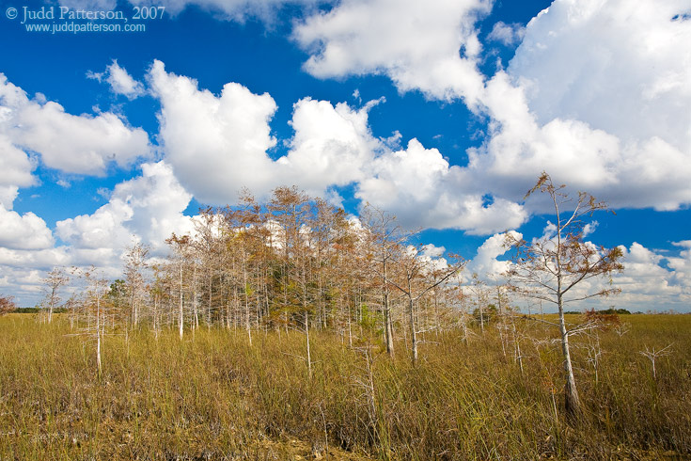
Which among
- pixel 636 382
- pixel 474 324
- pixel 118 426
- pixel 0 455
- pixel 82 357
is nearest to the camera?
pixel 0 455

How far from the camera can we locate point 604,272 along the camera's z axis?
720cm

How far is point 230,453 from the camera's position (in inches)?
258

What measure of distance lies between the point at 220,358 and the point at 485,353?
41.7 ft

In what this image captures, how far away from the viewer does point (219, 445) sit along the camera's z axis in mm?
6793

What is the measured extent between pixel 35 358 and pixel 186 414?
8750 millimetres

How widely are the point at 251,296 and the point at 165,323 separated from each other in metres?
9.06

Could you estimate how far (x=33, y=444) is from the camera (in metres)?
6.34

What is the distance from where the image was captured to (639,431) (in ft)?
24.0

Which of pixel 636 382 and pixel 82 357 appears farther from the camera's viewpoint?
pixel 82 357

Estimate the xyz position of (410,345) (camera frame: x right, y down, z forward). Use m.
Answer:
(3.96, 7.03, 19.91)

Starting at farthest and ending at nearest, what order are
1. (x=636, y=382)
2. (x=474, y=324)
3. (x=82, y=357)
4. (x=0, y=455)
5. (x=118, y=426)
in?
1. (x=474, y=324)
2. (x=82, y=357)
3. (x=636, y=382)
4. (x=118, y=426)
5. (x=0, y=455)

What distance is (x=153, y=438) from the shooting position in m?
6.95

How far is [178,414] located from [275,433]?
261 cm

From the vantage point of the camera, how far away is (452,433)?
6914 millimetres

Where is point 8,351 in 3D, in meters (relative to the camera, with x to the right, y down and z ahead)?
(-14.83, 5.32, 14.37)

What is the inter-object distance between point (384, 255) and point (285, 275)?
59.6ft

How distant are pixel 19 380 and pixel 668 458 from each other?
17131 mm

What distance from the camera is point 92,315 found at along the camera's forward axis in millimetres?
11820

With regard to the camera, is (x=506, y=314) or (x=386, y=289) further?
(x=386, y=289)

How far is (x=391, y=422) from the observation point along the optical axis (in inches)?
284

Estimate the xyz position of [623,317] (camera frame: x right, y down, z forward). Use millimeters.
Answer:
(39908, 12471, 46750)
